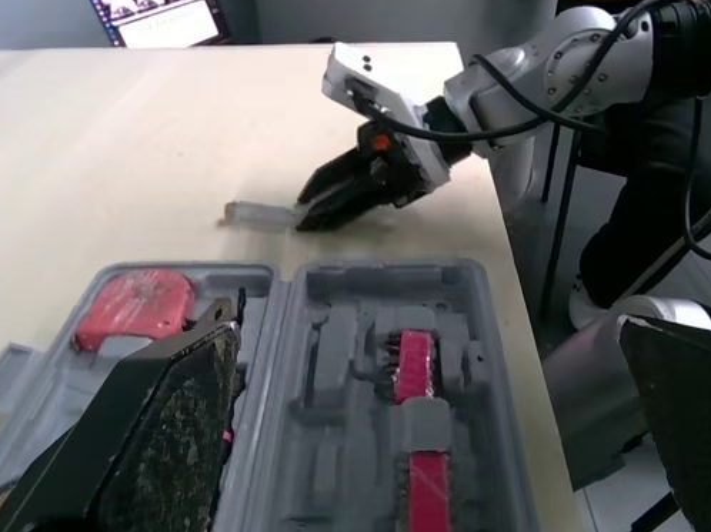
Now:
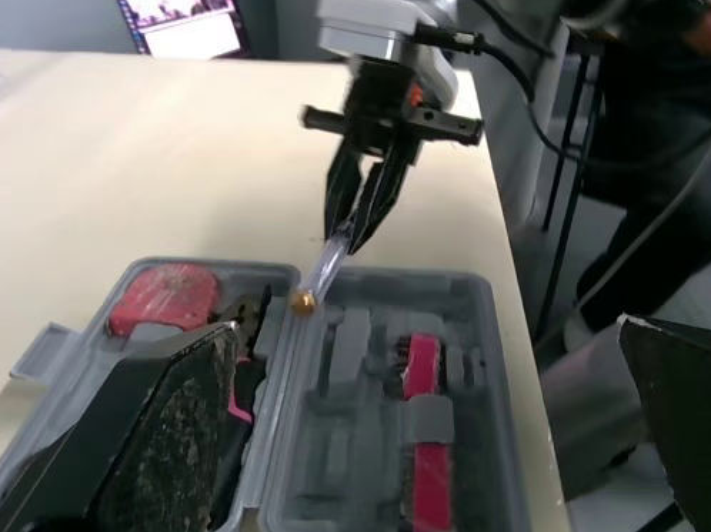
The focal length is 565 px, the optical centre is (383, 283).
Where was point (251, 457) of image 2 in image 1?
[230, 481]
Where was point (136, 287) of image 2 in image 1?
[104, 297]
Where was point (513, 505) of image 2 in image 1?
[520, 517]
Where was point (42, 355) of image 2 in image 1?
[2, 379]
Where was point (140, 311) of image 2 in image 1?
[109, 323]
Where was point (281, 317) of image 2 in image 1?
[261, 320]
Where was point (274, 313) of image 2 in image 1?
[254, 315]
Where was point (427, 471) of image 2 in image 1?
[424, 484]
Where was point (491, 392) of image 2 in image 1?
[491, 390]
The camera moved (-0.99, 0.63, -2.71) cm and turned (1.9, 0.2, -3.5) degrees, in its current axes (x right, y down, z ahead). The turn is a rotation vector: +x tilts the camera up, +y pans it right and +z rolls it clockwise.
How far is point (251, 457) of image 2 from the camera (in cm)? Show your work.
In image 1: (230, 481)
Lens distortion: small
Corrected for the turn = (230, 481) rotated by (-1.9, -0.2, 3.5) degrees = (213, 493)
Parallax in x = 213 - 251 = -38 px
Pixels from centre = 213 - 383 = -170 px
Depth = (focal length * move right - pixels from centre * move ahead) / parallax = (565 * (-0.99) - (-170) * (-2.71)) / (-38) = (-559.35 - 460.7) / (-38) = -1020.05 / (-38) = 26.8 cm
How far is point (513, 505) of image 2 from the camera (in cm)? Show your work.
In image 1: (520, 517)
Lens distortion: small
Corrected for the turn = (520, 517) rotated by (-1.9, -0.2, 3.5) degrees = (505, 547)
Parallax in y = 547 - 505 = 42 px
Pixels from centre = 547 - 283 = 264 px
Depth = (focal length * move down - pixels from centre * move ahead) / parallax = (565 * 0.63 - 264 * (-2.71)) / 42 = (355.95 - (-715.44)) / 42 = 1071.39 / 42 = 25.5 cm
